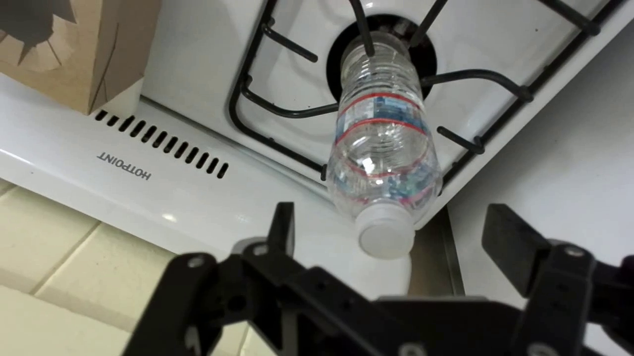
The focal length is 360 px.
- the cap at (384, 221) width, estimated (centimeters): 2.6
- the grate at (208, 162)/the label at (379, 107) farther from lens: grate
